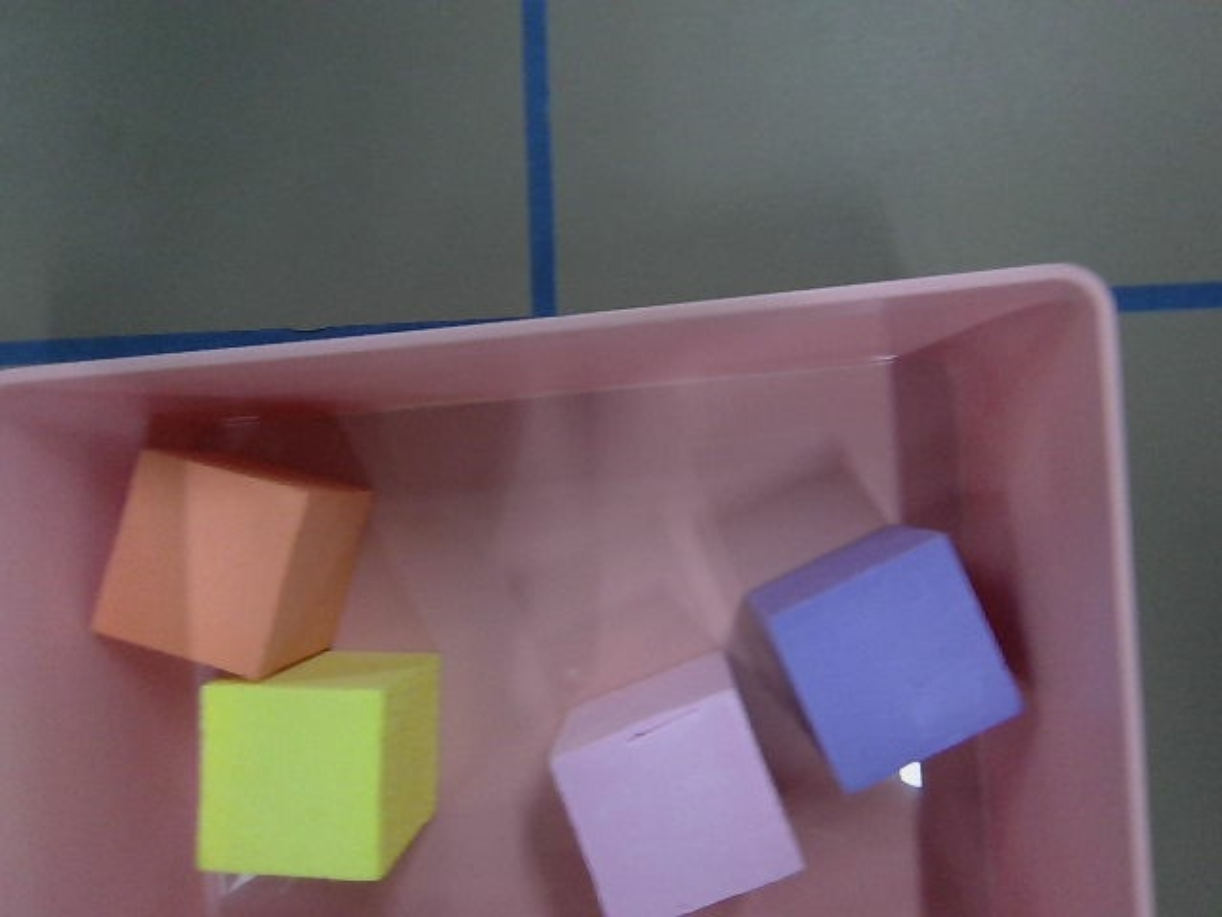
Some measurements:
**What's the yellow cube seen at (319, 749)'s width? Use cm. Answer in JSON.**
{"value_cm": 8}

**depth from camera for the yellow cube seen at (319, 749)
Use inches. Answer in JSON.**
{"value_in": 11}

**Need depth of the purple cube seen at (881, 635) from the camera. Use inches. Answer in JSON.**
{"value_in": 11}

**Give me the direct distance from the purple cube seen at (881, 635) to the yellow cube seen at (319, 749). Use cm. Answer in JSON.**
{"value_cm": 18}

